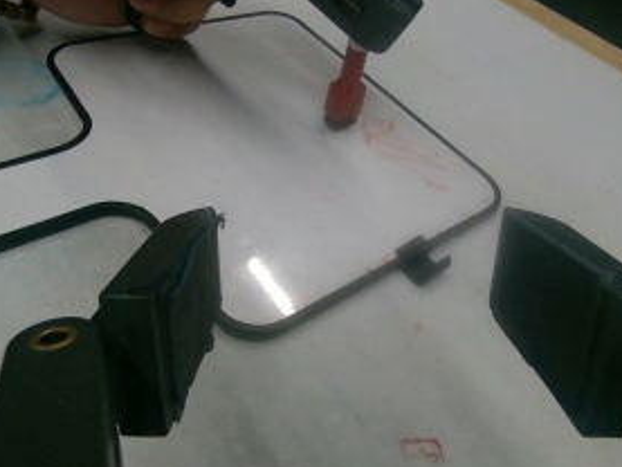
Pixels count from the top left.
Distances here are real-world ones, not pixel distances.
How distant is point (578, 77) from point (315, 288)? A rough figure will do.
29cm.

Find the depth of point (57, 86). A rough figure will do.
24cm.

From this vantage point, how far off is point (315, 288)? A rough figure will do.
19cm.

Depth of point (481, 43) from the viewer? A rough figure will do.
36cm.

